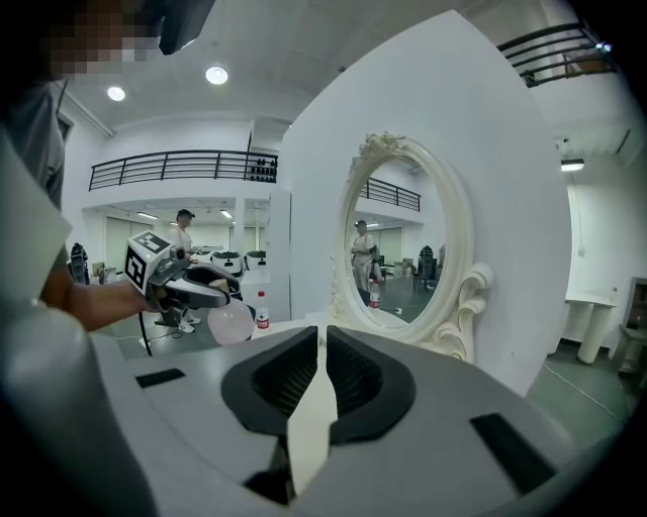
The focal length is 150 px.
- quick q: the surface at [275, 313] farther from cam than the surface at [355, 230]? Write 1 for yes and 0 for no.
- 1
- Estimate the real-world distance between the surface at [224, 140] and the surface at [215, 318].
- 5.28 metres
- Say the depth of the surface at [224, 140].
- 3.28 metres
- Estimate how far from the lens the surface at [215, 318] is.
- 0.19 metres
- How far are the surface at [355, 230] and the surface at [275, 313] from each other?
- 1.72 metres
